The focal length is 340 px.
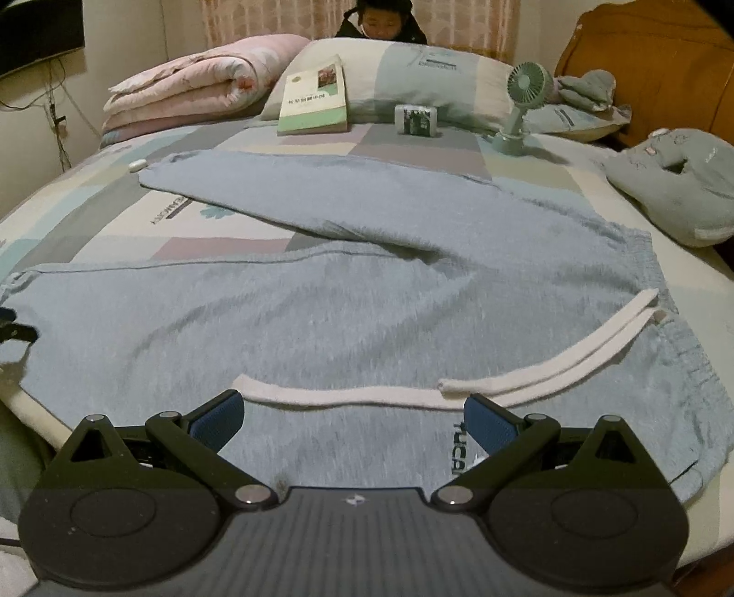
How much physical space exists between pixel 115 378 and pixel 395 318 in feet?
0.762

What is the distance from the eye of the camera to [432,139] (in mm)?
647

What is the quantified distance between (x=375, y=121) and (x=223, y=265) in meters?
0.615

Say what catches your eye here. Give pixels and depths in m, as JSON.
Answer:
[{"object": "patchwork bedsheet", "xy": [219, 239], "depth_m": 0.371}, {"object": "mint desk fan", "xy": [520, 109], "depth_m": 0.551}, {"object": "light blue sweatpants", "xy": [367, 294], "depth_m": 0.282}, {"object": "pillow", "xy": [412, 77], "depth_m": 0.697}, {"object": "green-and-white book", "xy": [316, 98], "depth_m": 0.724}, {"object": "folded pink quilt", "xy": [192, 92], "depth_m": 0.901}]

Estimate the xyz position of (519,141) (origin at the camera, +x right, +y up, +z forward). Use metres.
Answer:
(0.307, 0.319, 0.591)

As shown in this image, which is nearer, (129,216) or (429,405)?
(429,405)

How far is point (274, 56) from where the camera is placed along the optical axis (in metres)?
0.876

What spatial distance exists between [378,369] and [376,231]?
152 mm

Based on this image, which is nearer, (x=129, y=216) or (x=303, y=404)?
(x=303, y=404)

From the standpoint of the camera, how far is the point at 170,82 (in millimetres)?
863

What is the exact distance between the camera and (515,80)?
21.09 inches

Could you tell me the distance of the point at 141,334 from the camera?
0.251m

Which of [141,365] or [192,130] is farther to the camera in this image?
[192,130]

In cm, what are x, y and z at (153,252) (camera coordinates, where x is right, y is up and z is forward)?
(-26.1, 5.9, 36.0)

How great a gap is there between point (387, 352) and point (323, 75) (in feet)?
2.622

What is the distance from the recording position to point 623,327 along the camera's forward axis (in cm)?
22.5

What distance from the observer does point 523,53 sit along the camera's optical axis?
1792 millimetres

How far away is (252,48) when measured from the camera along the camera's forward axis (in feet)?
2.748
